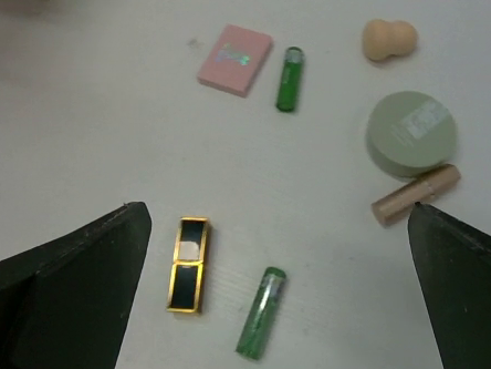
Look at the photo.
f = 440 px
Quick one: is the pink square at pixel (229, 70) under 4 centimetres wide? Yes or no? no
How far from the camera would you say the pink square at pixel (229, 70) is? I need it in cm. It's about 43.3 centimetres away.
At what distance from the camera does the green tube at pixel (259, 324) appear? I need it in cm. Looks like 32.3 centimetres.
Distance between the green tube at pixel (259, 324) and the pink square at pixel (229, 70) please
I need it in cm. It's about 23.8 centimetres.
